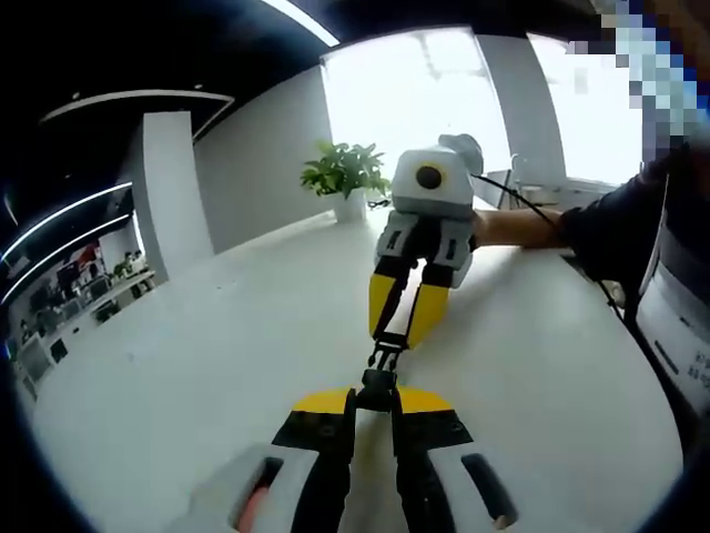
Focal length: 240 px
1. Given the surface at (x=364, y=209) and the surface at (x=283, y=341), return the one closer to the camera.
the surface at (x=283, y=341)
2. Guess how far the surface at (x=297, y=189) is from the lens. I need it in cm.
266 centimeters
3. Is the surface at (x=362, y=465) nearer than 16 centimeters to the camera or not?
yes
4. Estimate the camera's range to the surface at (x=284, y=207). I need it in cm.
279 centimeters
